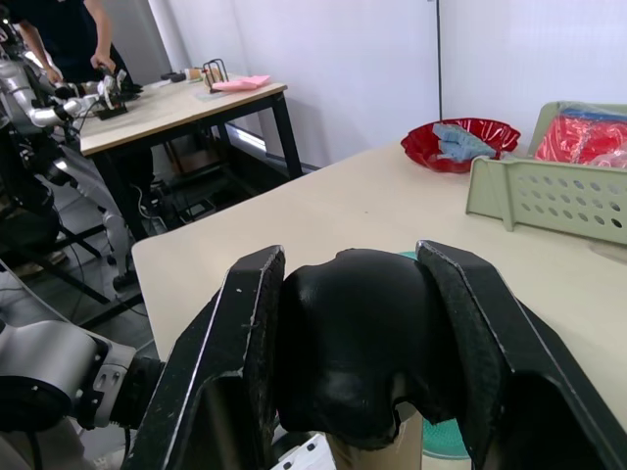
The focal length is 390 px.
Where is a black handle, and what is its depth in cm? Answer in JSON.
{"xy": [358, 338], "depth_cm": 7.0}
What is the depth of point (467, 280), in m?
0.071
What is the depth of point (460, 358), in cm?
7.0
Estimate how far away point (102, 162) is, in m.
1.308
